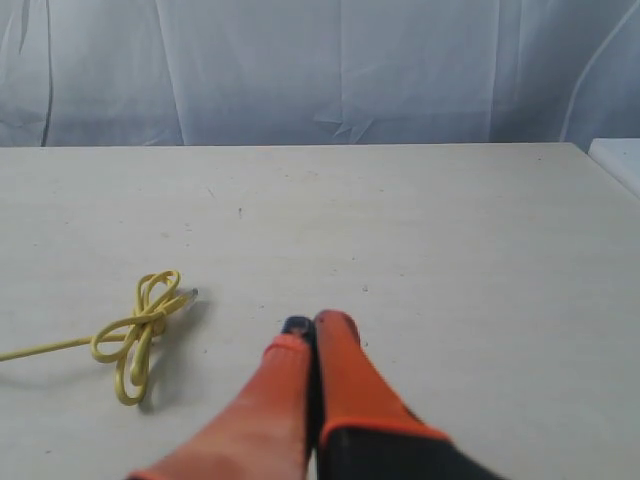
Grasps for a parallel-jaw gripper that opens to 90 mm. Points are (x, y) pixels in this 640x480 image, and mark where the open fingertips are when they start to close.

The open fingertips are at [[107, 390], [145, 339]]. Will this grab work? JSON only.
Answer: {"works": false, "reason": "finger_hits_object"}

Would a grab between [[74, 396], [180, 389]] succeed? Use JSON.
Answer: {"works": false, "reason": "off_balance"}

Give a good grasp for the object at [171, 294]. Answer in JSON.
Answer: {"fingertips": [[117, 332], [181, 330]]}

